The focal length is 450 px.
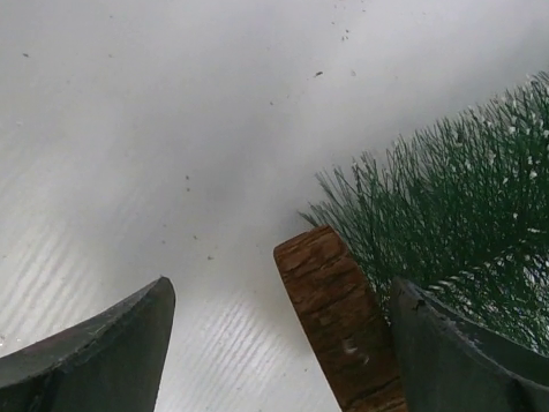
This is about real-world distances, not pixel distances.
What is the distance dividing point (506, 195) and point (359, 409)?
11.4 cm

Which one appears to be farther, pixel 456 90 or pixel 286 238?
pixel 456 90

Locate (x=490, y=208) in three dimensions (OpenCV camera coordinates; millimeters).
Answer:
(94, 1, 193)

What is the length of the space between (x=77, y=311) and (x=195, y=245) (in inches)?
2.18

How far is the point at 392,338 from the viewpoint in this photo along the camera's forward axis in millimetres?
137

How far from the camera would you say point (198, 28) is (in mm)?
197

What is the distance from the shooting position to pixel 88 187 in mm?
188

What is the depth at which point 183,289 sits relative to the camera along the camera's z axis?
201mm

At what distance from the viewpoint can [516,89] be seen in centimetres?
24.5

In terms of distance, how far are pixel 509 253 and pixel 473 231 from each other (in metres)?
0.017

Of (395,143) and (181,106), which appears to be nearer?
(181,106)

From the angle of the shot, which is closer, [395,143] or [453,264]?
[453,264]

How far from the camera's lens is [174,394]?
0.665ft

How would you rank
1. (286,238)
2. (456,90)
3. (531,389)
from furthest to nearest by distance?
(456,90), (286,238), (531,389)

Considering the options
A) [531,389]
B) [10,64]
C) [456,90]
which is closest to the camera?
[531,389]

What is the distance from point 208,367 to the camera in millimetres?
206

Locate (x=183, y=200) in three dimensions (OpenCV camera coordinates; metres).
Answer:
(-0.039, -0.002, 0.199)

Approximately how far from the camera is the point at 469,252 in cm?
18.8

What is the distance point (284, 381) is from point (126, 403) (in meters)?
0.124

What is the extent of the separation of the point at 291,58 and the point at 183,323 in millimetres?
130

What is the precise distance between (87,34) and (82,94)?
0.024 m

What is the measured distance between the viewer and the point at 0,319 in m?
0.182

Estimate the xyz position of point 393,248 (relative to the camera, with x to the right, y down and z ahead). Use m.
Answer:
(0.053, 0.019, 0.198)
